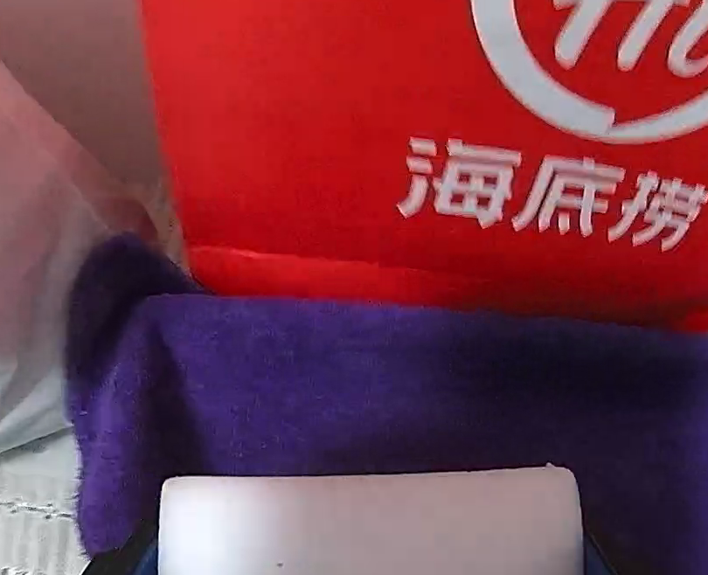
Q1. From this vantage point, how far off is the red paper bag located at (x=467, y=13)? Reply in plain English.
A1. Looks like 0.104 meters.

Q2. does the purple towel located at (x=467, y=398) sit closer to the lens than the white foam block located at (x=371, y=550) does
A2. no

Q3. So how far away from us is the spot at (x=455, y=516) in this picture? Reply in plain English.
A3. The spot at (x=455, y=516) sits about 0.089 meters away.

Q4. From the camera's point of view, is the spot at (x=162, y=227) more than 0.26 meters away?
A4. no

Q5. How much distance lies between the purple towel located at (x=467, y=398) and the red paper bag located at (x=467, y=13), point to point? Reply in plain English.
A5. 0.128 meters or so.

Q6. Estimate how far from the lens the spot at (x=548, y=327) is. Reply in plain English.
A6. The camera is 0.183 meters from the spot at (x=548, y=327).

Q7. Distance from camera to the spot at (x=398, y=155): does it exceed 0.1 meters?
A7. yes

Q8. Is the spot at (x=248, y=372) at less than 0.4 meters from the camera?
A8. yes

